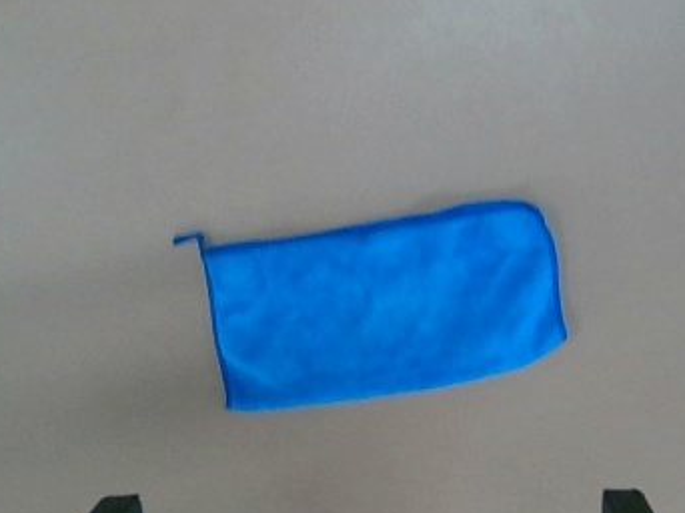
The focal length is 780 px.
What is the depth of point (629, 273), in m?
0.649
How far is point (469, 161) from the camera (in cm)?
63.6
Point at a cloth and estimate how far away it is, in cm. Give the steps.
Location: (423, 301)
Edges: (214, 323), (560, 286)
Apparent span = √((560 − 214)² + (323 − 286)²) = 348 px
Actual span ≈ 29.4 cm
Depth = focal length × actual span ÷ apparent span = 780 × 29.4 ÷ 348 = 65.9 cm
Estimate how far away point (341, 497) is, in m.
0.687
